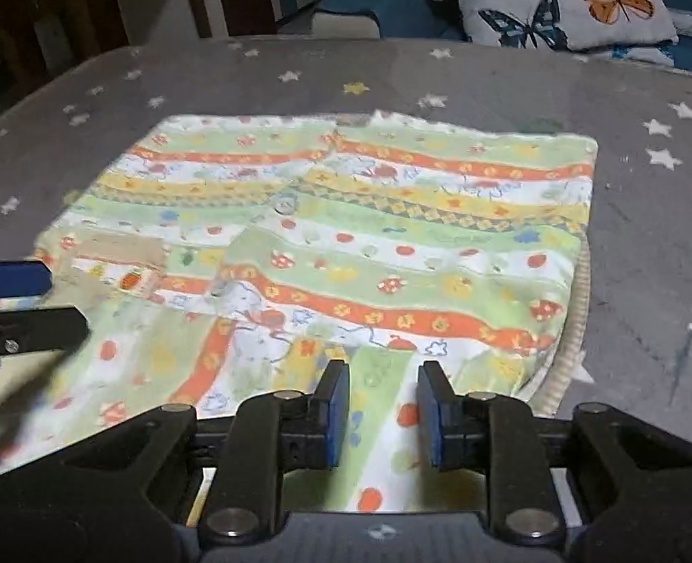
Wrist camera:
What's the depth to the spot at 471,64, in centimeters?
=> 42.6 centimeters
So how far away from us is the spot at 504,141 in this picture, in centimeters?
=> 31.0 centimeters
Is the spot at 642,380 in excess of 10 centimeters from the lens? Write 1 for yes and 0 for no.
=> 1
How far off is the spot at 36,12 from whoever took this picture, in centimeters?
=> 177.4 centimeters
